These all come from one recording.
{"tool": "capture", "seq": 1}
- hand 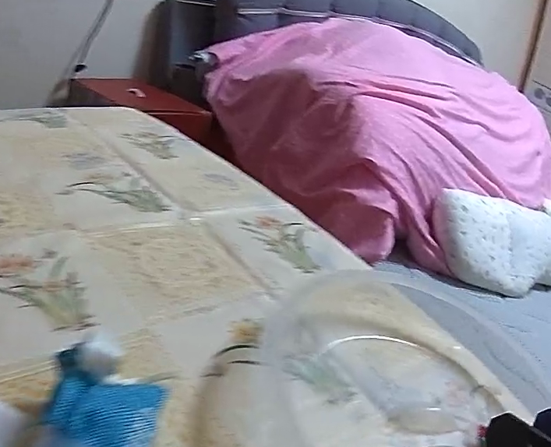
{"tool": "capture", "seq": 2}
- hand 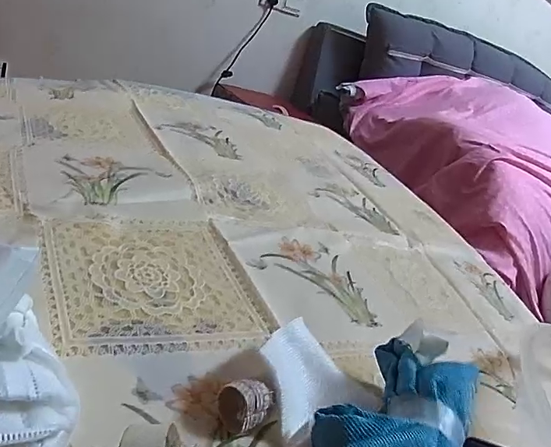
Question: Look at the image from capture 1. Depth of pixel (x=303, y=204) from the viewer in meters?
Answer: 1.15m.

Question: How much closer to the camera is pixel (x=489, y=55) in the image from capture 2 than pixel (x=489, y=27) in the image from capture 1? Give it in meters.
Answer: 0.94m.

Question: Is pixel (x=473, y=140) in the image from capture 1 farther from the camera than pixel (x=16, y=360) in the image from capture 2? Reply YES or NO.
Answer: YES.

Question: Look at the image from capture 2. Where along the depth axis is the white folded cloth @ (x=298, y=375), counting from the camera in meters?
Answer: 0.19m.

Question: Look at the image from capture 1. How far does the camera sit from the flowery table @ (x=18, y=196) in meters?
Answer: 0.32m.

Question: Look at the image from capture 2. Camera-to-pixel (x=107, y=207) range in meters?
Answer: 0.26m.

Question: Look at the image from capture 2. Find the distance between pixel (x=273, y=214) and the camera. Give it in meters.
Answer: 0.34m.

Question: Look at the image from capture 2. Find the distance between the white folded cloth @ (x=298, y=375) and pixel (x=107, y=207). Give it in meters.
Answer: 0.15m.

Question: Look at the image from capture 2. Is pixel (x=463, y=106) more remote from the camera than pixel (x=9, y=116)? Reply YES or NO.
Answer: YES.

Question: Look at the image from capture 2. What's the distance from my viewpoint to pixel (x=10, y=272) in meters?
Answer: 0.12m.

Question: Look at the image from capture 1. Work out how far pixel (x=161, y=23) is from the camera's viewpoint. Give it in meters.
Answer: 1.71m.

